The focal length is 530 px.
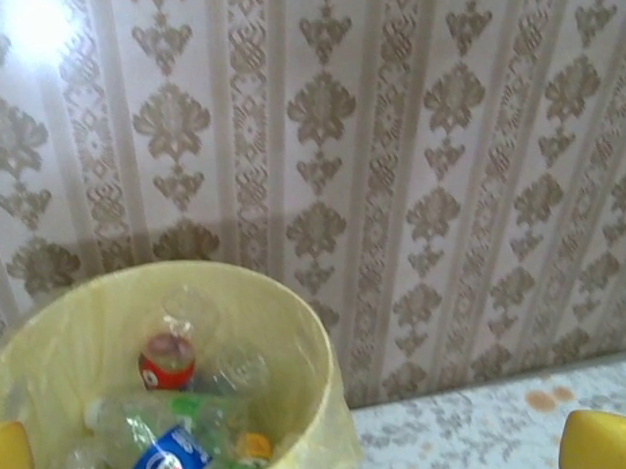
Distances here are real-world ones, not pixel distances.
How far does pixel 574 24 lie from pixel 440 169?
0.618 feet

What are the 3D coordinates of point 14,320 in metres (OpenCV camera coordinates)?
(-0.311, 0.089, 0.523)

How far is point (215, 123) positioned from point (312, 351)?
0.225m

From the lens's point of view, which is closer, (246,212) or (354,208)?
(246,212)

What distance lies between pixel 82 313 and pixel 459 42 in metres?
0.437

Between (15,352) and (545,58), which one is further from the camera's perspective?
(545,58)

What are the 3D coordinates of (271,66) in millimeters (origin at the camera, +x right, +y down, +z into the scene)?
(-37, -150, 473)

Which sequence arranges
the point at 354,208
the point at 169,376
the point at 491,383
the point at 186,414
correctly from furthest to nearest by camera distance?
the point at 491,383 → the point at 354,208 → the point at 169,376 → the point at 186,414

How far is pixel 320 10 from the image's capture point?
0.460 m

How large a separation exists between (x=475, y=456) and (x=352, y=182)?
39.9cm

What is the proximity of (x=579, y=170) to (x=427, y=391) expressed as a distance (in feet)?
1.226

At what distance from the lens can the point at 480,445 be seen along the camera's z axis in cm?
69.6

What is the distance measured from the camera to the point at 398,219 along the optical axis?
1.988 ft

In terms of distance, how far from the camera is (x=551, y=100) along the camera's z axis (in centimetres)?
58.1

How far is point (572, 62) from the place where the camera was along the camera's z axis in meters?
0.565

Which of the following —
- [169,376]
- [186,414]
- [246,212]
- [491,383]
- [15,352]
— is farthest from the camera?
[491,383]

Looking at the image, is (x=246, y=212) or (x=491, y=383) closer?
(x=246, y=212)

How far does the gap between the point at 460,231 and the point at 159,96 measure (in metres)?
0.381

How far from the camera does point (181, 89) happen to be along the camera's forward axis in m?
0.458

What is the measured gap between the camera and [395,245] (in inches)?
24.62

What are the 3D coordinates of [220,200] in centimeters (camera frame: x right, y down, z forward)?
(-9.3, -3.4, 52.6)

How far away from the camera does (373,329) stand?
68.8cm

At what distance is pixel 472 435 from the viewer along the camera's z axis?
708 mm
